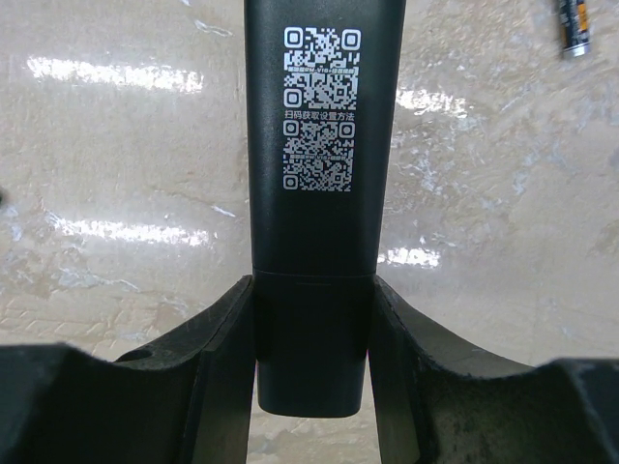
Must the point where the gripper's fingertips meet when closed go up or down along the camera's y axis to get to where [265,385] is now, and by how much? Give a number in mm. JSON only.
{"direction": "down", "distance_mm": 34}

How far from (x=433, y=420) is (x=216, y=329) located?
5.2 centimetres

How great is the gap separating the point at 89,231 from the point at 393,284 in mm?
163

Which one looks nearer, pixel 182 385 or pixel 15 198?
pixel 182 385

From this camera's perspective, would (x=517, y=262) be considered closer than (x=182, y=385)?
No

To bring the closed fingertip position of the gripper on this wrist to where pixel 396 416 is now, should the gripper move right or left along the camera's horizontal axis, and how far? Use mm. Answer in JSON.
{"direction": "right", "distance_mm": 21}

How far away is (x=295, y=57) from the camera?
8.9 centimetres

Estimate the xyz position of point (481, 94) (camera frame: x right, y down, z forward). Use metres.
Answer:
(0.077, -0.067, 0.177)

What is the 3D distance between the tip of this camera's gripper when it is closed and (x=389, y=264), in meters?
0.064

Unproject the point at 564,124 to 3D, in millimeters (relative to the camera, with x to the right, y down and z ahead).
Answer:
(118, -54, 179)

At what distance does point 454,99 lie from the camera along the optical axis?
17.7 centimetres

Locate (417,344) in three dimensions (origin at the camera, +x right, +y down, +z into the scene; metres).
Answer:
(0.021, 0.022, 0.080)

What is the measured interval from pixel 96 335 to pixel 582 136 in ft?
0.907

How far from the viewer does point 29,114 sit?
0.183 metres

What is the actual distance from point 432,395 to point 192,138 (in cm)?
16.4

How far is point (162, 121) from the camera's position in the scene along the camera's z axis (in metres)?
0.183

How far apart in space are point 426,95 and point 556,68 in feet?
0.198

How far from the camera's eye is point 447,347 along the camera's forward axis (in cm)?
7.8

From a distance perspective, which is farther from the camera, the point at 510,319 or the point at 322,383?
the point at 510,319

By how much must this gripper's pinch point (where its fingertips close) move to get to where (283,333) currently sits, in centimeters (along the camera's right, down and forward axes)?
(-1.0, 1.4, -2.4)

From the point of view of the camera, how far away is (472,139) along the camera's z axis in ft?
0.597

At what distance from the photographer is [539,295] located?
0.665 ft

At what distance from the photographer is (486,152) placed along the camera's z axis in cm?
18.3

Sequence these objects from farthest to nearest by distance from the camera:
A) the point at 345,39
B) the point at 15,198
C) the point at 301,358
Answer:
the point at 15,198 → the point at 301,358 → the point at 345,39

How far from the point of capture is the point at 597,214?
19.0 centimetres

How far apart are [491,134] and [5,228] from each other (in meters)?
0.253

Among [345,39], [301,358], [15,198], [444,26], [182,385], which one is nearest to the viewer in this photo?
[182,385]
